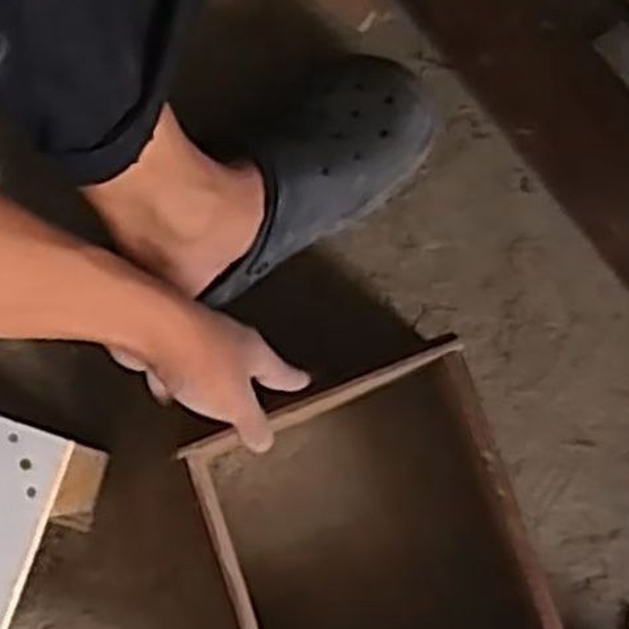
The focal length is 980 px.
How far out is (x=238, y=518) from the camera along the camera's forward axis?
70.8 cm

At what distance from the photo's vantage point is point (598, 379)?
2.402 ft

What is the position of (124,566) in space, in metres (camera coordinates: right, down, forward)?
(-0.136, 0.180, 0.692)

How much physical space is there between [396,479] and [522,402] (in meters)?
0.110

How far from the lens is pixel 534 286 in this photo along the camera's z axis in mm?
740

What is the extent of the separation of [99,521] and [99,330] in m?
0.265

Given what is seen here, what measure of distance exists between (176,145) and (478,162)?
27.9 cm

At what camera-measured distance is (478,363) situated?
732mm

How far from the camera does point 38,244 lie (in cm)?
41.1

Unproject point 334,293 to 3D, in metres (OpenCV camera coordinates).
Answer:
(0.014, -0.016, 0.742)

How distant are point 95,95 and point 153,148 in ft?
0.254

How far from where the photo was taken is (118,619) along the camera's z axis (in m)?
0.687

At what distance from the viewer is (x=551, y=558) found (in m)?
0.705

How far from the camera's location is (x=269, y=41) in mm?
723

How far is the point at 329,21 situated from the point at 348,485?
0.355 meters

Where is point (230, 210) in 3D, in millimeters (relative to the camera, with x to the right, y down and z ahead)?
(-54, -66, 621)

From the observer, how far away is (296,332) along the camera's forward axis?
0.745 meters
